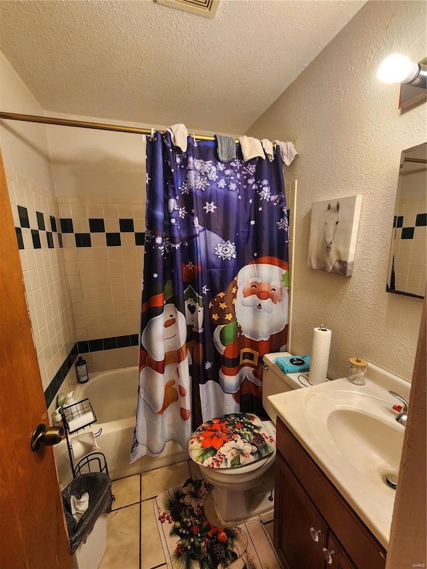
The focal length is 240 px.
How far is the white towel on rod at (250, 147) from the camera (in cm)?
136.0
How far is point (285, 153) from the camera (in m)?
1.41
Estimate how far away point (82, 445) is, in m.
1.24
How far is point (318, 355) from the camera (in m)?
1.16
